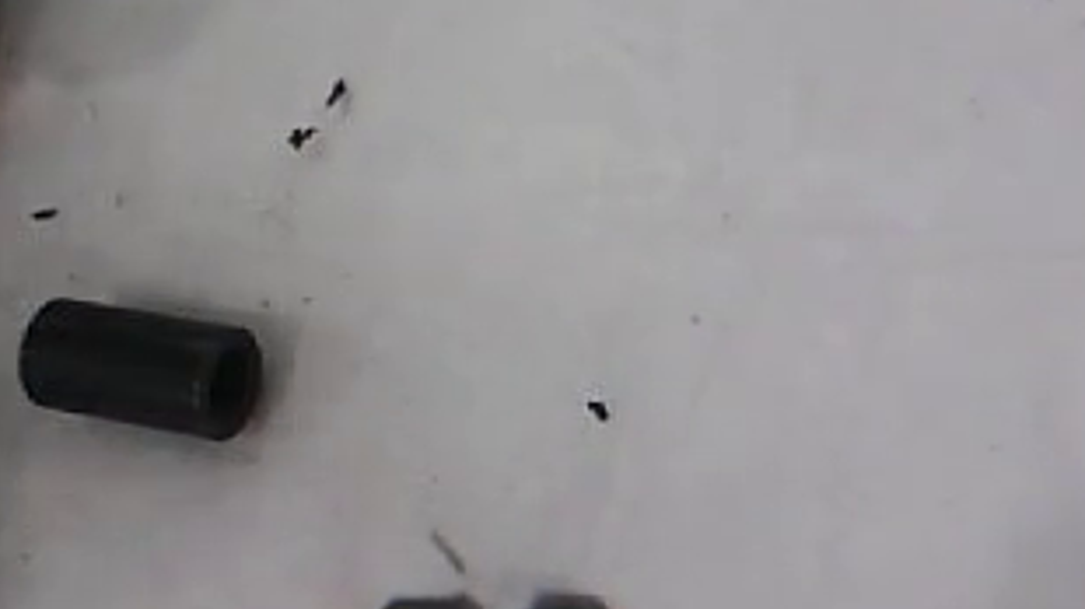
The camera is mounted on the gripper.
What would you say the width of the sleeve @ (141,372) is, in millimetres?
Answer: 18 millimetres.
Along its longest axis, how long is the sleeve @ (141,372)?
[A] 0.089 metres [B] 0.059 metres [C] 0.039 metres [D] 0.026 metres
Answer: [C]
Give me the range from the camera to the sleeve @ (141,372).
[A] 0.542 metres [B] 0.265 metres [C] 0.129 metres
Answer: [B]
